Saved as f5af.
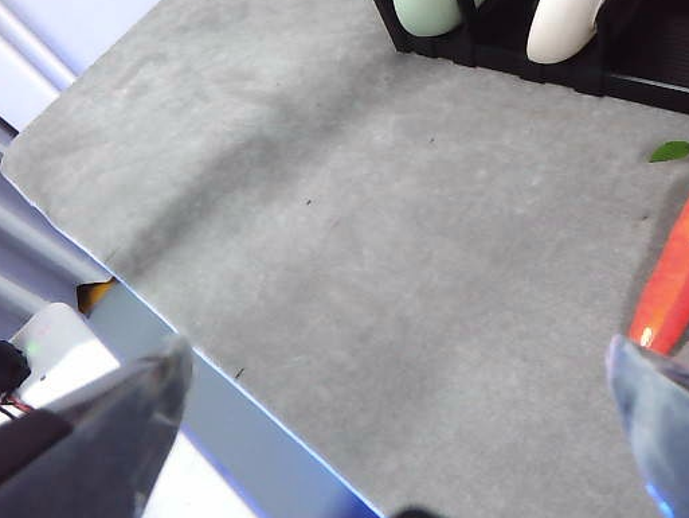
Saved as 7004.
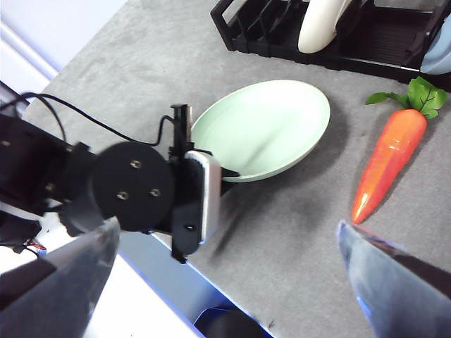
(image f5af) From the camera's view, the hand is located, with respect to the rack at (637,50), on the left.
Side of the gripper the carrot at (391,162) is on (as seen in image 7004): right
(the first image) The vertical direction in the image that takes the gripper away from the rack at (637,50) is down.
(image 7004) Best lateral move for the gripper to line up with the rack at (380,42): right.
